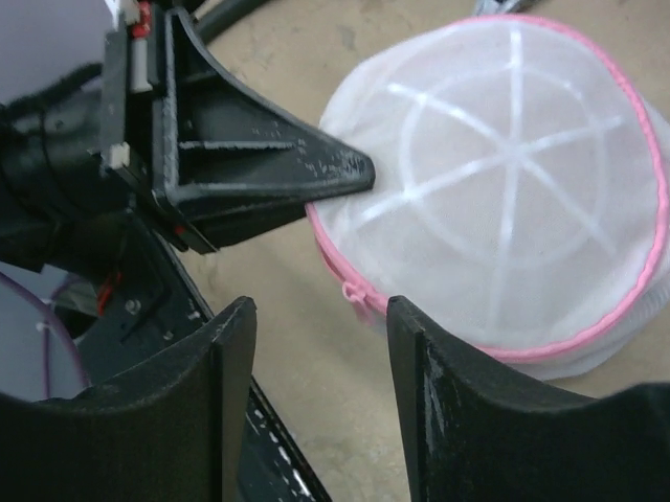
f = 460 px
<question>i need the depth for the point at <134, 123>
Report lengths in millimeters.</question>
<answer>187 mm</answer>
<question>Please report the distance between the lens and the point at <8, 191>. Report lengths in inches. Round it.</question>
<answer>8 in</answer>
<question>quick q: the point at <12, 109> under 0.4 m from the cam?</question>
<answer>Yes</answer>
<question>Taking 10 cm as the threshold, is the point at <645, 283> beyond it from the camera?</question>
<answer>Yes</answer>
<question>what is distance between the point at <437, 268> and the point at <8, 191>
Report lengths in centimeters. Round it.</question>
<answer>19 cm</answer>
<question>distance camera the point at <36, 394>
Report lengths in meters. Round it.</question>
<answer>0.45 m</answer>
